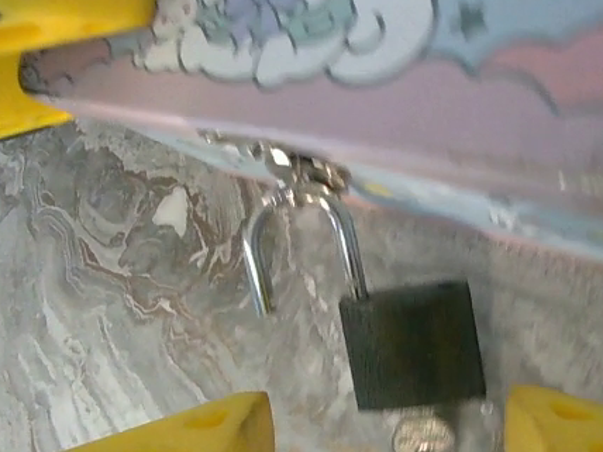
lateral move to align with the padlock @ (412,340): 5 mm right
remaining stroke from the gripper tips to the padlock @ (412,340): 30 mm
